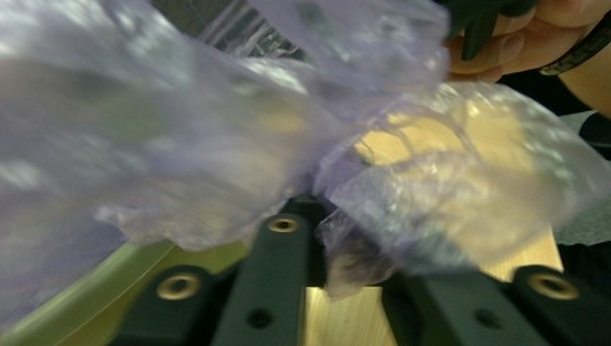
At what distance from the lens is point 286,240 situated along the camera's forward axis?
7.2 cm

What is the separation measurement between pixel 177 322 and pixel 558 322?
0.063 m

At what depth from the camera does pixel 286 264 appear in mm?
64

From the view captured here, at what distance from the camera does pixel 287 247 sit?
69 mm

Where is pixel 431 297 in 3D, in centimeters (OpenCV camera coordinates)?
(2.3, 2.3, 5.6)

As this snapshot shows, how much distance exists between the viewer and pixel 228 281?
0.067m

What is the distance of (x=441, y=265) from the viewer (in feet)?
0.212

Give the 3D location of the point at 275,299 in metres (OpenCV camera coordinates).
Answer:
(-0.005, 0.022, 0.055)

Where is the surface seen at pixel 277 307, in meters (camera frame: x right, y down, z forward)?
(-0.005, 0.023, 0.053)

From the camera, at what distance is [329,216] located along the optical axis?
87 millimetres

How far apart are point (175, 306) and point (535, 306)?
6.4 cm

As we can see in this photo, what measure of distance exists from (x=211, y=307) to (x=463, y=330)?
4.4 cm

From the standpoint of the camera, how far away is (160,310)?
0.177 feet

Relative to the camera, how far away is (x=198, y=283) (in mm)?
61

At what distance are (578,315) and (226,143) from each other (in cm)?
9.7

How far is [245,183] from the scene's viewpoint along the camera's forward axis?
10.9 centimetres
